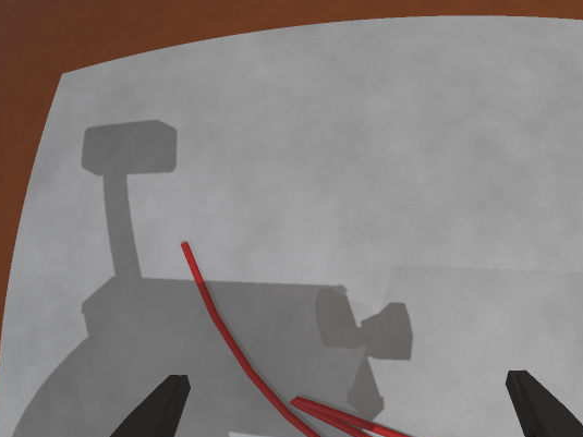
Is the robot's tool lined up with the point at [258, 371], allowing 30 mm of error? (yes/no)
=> No
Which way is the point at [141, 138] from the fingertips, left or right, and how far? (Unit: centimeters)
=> About 13 cm to the left, I think.
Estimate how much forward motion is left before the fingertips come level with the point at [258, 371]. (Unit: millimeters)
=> I'd say 64 mm.
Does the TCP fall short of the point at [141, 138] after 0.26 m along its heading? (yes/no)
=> No
